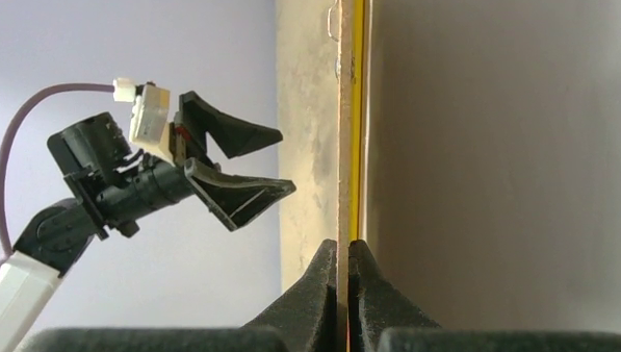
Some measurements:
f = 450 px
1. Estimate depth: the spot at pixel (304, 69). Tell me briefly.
About 0.659 m.
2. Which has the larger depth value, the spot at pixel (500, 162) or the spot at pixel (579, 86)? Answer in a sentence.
I think the spot at pixel (500, 162).
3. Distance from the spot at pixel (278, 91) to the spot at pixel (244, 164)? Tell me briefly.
approx 0.156 m
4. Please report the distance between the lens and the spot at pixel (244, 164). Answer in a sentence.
It's 0.904 m away.
